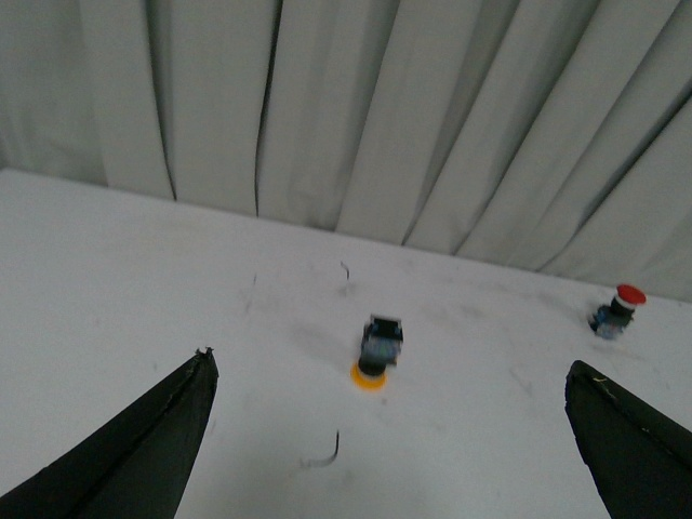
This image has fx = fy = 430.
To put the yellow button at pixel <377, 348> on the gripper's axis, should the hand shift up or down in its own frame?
Down
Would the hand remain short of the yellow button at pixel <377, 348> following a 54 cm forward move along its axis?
No
